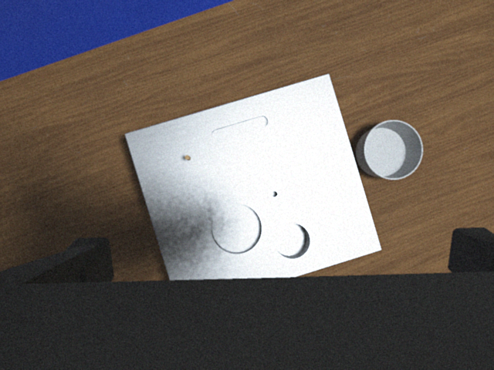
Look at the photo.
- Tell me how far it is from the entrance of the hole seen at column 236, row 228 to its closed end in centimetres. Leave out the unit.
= 1
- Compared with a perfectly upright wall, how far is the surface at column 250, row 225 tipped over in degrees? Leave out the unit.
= 90
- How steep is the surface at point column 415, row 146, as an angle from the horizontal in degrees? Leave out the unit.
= 85
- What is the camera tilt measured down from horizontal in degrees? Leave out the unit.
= 88
